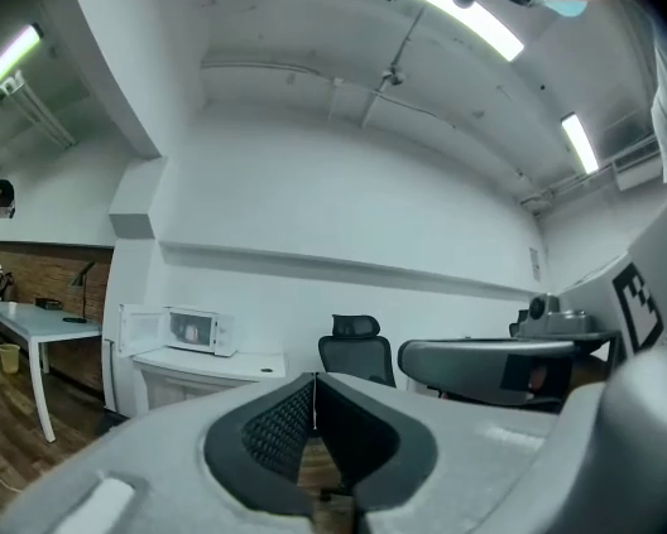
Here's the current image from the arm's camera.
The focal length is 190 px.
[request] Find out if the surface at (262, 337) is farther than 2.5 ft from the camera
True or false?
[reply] true
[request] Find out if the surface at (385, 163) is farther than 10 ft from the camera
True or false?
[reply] false
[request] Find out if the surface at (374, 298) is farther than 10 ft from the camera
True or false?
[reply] false
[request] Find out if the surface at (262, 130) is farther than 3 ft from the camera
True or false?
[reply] true
